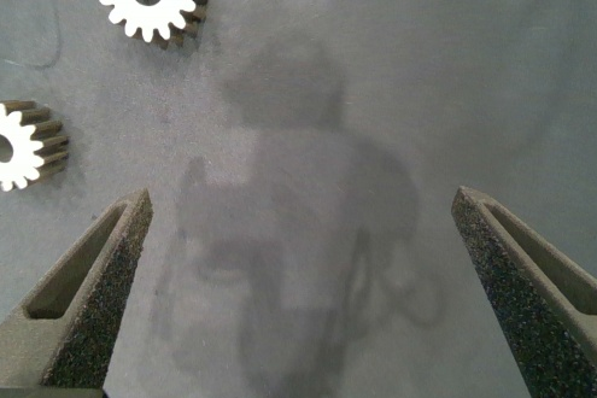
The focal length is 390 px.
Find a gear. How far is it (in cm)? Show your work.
Location: (12, 144)
Edges: (7, 102), (15, 185)
Apparent size = √((15 − 7)² + (185 − 102)²) = 83 px
Actual size ≈ 4.0 cm
Distance from the camera = focal length × actual size ÷ apparent size = 390 × 4.0 ÷ 83 = 18.8 cm
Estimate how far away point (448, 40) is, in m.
0.19
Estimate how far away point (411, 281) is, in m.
0.23
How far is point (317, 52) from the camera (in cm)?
19.1
